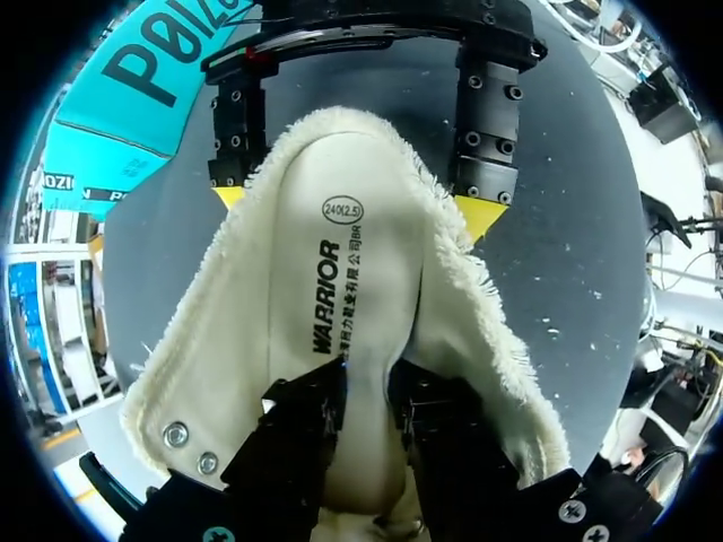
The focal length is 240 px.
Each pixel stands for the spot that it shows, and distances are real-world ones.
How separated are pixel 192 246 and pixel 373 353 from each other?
5.82 inches

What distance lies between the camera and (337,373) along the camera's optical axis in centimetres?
9.0

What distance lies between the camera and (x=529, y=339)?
0.101m

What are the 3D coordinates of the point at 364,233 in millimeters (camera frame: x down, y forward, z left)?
(-18, 94, 2)

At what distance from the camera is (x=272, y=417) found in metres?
0.063

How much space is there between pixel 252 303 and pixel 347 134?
0.081 metres

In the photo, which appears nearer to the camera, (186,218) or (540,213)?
(540,213)

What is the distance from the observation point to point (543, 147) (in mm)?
92

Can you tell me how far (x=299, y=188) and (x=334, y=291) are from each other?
0.047 m

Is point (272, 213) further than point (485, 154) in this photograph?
Yes

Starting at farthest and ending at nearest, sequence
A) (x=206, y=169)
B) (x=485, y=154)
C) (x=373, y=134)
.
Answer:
(x=206, y=169) → (x=373, y=134) → (x=485, y=154)

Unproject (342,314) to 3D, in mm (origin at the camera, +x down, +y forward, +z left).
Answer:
(15, 100, 11)

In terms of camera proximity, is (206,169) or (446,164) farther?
(206,169)

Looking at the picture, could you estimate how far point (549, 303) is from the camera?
0.322 ft

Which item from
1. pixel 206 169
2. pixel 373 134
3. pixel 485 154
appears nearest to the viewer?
pixel 485 154

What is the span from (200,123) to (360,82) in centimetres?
14.5

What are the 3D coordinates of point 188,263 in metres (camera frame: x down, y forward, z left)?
(-0.011, 0.141, 0.135)

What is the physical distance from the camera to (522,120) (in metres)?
0.093

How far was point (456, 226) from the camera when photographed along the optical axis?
7.5 centimetres

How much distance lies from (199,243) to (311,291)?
107mm

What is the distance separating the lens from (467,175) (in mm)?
65

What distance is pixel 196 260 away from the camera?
139 mm

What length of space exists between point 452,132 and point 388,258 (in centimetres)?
7.7
